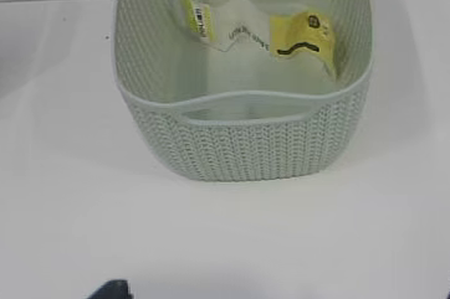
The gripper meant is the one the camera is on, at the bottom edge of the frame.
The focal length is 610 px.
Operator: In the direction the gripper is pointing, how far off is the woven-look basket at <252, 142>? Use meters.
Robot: 0.232 m from the fingertips.
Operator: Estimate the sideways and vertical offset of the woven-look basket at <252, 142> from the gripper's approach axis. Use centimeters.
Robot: Move the gripper 1.5 cm left and 6.1 cm down.
